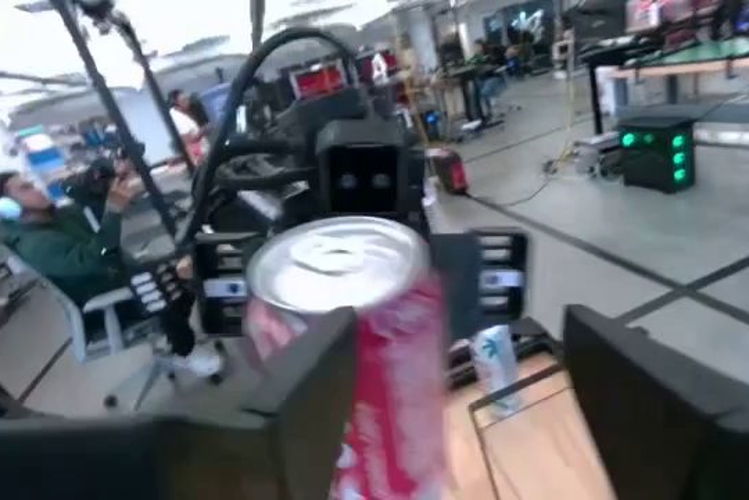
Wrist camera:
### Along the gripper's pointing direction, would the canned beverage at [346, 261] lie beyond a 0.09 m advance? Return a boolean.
false

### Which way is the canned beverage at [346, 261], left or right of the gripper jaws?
left

